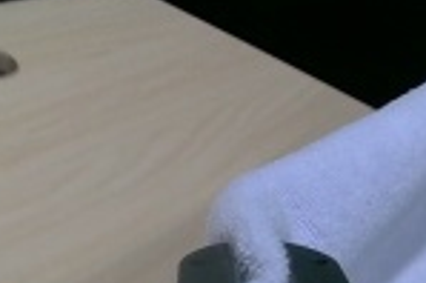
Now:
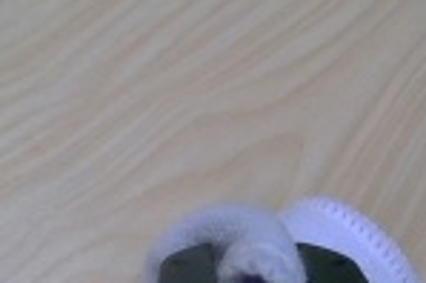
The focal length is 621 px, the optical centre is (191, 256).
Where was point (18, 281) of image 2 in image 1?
hidden
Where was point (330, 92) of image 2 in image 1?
hidden
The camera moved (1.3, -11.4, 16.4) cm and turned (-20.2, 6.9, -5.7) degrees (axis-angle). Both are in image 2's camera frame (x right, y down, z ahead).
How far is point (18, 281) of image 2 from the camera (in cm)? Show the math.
Same point in image 1: hidden, so can't triangulate
Estimated depth ≈ 15.5 cm
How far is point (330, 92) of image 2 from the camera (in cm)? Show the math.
Same point in image 1: hidden, so can't triangulate
Estimated depth ≈ 23.6 cm
